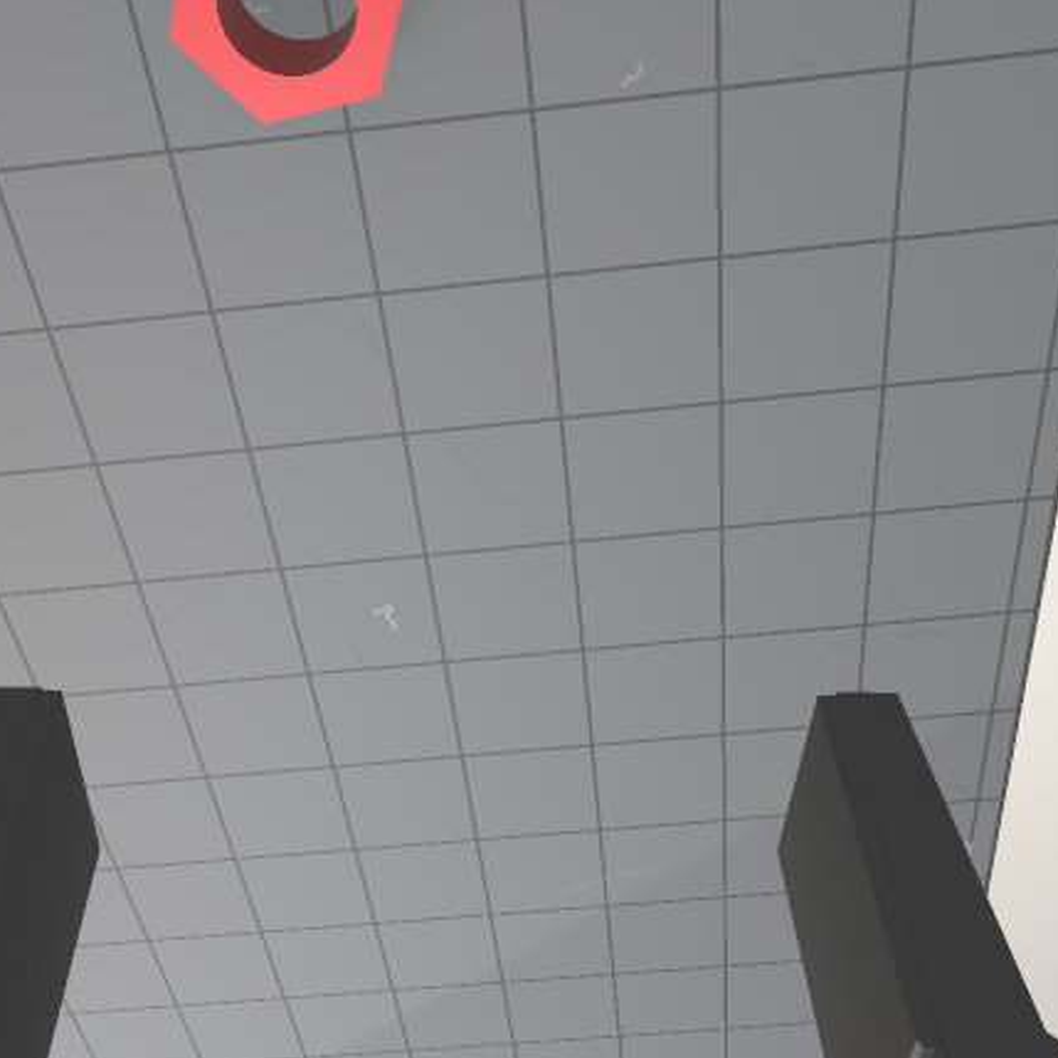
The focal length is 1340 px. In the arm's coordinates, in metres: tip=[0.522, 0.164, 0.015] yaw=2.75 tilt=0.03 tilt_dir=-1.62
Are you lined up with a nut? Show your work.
Nut: at (267, 55)
Where the gripper would land: (453, 266)
Error right in the image: about -0.024 m
Error up in the image: about 0.032 m
Image right, in the arm's axes = (cos(yaw), sin(yaw)) = (cos(2.75), sin(2.75)) = (-0.924, 0.382)
Image up, in the arm's axes = (-sin(yaw), cos(yaw)) = (-0.382, -0.924)
Move = error right * image right + error up * image up = -0.024 * (-0.924, 0.382) + 0.032 * (-0.382, -0.924) = (0.010, -0.039) m
New position = tip + move = (0.522, 0.164) + (0.010, -0.039) = (0.532, 0.125) m
Length of the move = sqrt(0.010^2 + (-0.039)^2) = 0.040 m
Lined up (within 0.02 m)? 0.040 >= 0.02, so no
